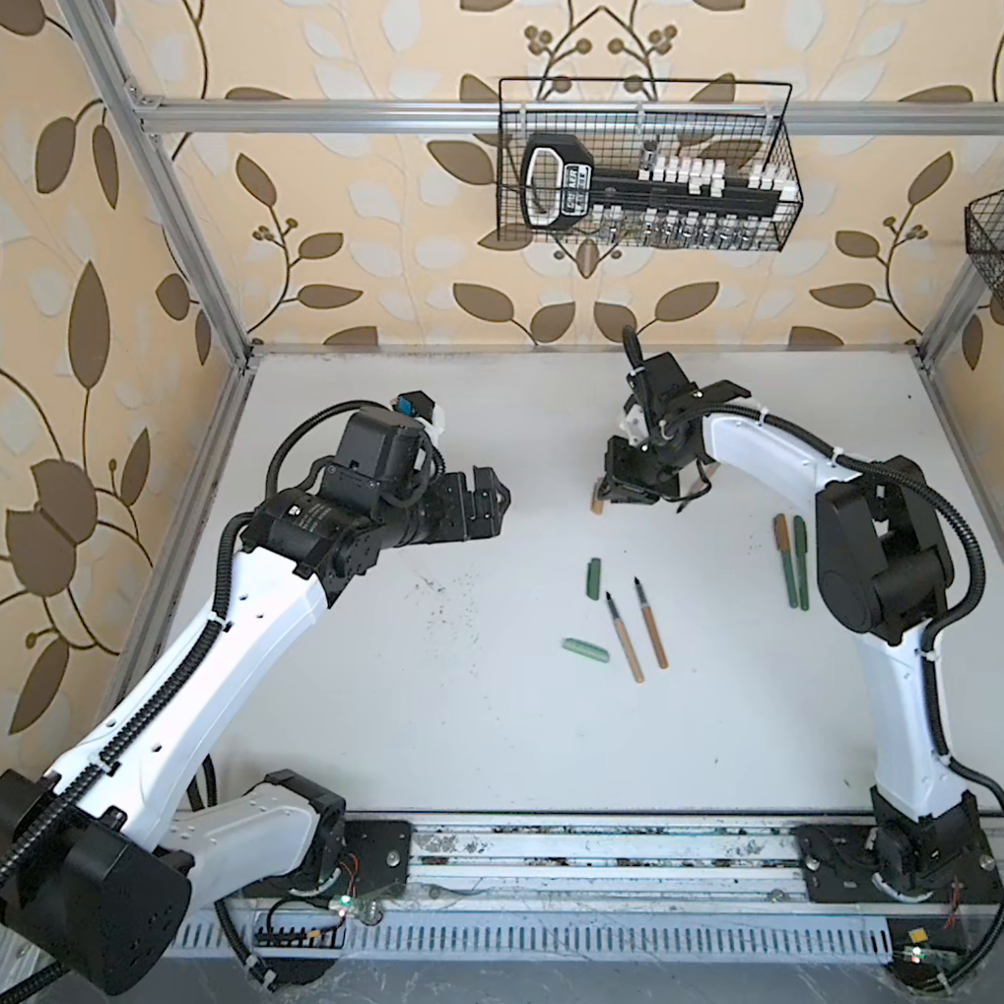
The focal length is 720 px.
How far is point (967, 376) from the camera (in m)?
1.196
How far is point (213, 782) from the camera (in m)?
0.779
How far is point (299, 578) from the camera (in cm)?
49.8
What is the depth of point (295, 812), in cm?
62.8
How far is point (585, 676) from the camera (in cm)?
88.7
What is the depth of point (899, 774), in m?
0.643
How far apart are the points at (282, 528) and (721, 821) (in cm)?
57.5
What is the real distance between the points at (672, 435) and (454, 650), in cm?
39.3
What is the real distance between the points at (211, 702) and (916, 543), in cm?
53.8
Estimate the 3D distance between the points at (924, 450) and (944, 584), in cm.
57.5
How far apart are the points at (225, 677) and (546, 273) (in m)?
0.845
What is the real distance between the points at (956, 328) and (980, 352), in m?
0.065
